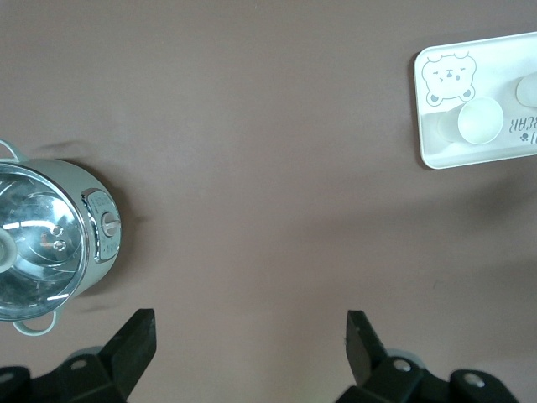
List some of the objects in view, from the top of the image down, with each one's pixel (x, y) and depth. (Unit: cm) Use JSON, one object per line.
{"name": "white tray", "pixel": [446, 76], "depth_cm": 59.7}
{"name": "white cup", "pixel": [477, 121], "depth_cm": 52.7}
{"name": "white electric cooking pot", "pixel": [60, 227], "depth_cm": 54.4}

